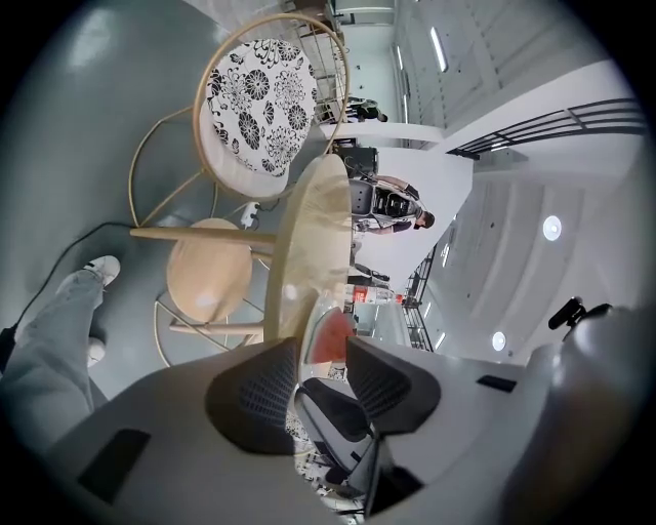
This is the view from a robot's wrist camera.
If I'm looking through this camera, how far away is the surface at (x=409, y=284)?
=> 5633 millimetres
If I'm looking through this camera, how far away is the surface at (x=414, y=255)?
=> 3711 millimetres
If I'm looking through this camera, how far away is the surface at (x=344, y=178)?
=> 347 millimetres
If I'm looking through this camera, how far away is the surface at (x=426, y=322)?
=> 5520 millimetres
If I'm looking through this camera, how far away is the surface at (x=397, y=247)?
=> 3667 millimetres
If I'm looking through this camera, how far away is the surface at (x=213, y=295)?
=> 448 millimetres
